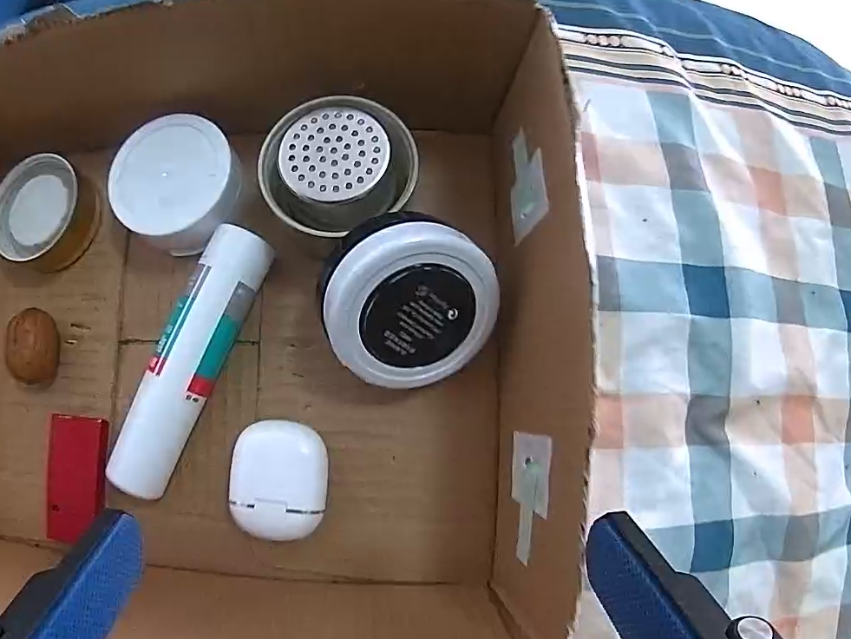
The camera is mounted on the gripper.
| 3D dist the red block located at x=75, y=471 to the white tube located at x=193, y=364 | 9 cm |
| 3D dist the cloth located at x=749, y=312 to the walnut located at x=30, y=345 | 36 cm |
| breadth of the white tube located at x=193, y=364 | 3 cm |
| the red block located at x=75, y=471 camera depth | 23 cm |
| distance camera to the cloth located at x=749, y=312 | 23 cm |
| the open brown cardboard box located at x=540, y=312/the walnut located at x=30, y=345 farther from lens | the walnut |
